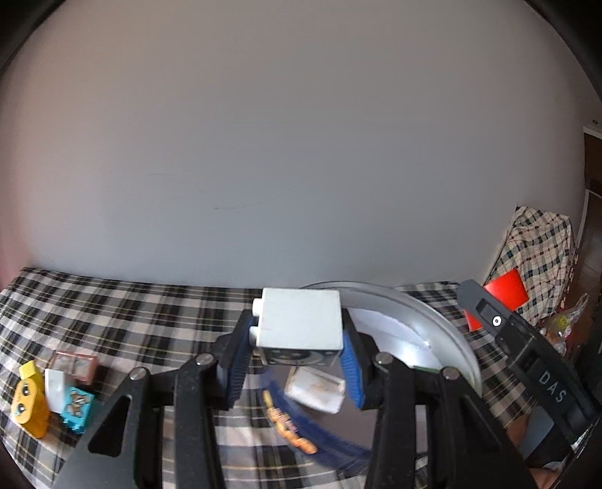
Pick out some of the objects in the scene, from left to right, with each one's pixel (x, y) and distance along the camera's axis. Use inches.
- white block: [295, 327], 3.8 in
- round metal bowl: [400, 325], 13.2 in

